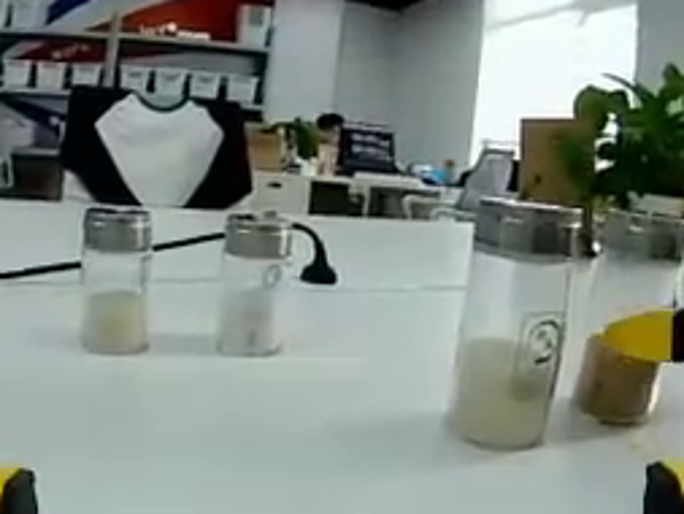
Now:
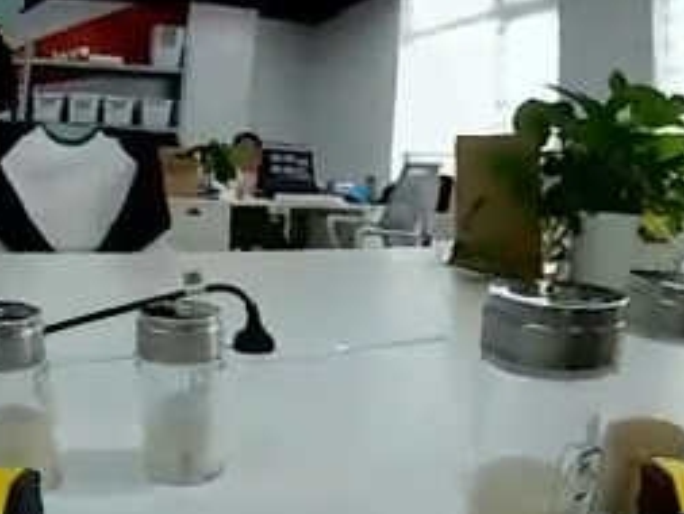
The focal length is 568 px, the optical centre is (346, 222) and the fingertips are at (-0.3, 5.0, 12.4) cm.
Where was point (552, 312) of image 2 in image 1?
[525, 209]
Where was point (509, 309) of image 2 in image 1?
[495, 209]
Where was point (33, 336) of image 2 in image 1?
[145, 229]
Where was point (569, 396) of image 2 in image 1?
[534, 276]
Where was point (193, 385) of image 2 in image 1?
[265, 283]
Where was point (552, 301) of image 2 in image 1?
[526, 205]
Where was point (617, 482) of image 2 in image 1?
[591, 381]
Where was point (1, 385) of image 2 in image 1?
[112, 272]
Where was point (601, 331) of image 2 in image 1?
[562, 227]
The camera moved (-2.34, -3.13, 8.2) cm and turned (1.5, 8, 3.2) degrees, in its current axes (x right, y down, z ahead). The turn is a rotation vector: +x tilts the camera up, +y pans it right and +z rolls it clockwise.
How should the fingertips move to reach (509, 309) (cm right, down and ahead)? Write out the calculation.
Match in image 1: (495, 209)
Lens distortion: small
Without the rotation = (495, 209) rotated by (-1.5, -8, -3.2) degrees = (412, 218)
Parallax in x = 412 - 509 = -97 px
Pixels from centre = 412 - 346 = 66 px
Depth = (focal length * move right - pixels from centre * move ahead) / parallax = (568 * (-2.34) - 66 * 8.2) / (-97) = (-1329.12 - 541.2) / (-97) = -1870.32 / (-97) = 19.3 cm
Right of the camera: about 5.8 cm
Down from the camera: about 3.1 cm
From the fingertips = (right, down, depth) - fingertips = (5.8, 3.1, 19.3) - (-0.3, 5.0, 12.4) = (6.1, -1.9, 6.9) cm
Is that point where the fingertips would close? no
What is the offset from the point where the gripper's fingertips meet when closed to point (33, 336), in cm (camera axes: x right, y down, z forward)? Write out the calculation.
Match in image 1: (145, 229)
Lens distortion: too large to triangulate
Depth by eye: about 22.7 cm
Right of the camera: about -14.2 cm
Down from the camera: about 5.2 cm
From the fingertips = (right, down, depth) - fingertips = (-14.2, 5.2, 22.7) - (-0.3, 5.0, 12.4) = (-13.9, 0.2, 10.3) cm
Is that point where the fingertips would close? no
